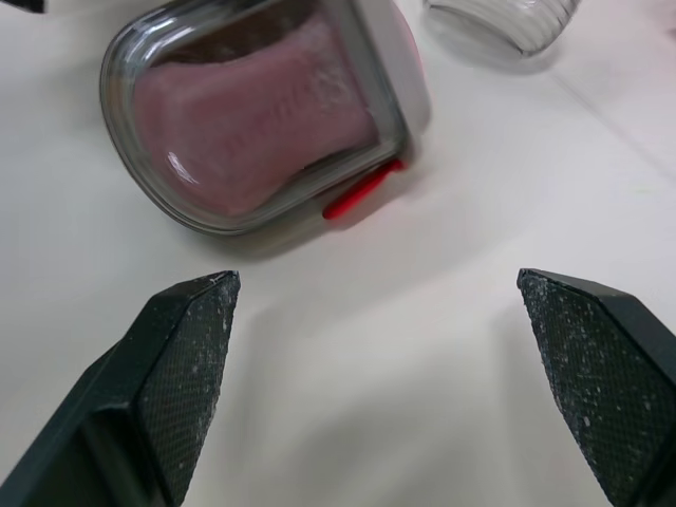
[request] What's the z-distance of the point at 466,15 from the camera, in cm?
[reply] 20.0 cm
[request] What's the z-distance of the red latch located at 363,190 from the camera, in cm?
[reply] 14.1 cm
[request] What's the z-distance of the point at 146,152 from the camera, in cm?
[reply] 11.0 cm
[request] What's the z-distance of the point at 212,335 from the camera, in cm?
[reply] 8.4 cm
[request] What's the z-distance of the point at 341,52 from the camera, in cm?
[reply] 11.3 cm
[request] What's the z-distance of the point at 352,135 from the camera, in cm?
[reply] 12.3 cm
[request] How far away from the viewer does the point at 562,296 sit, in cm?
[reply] 8.3 cm
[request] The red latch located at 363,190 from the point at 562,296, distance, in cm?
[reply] 7.5 cm
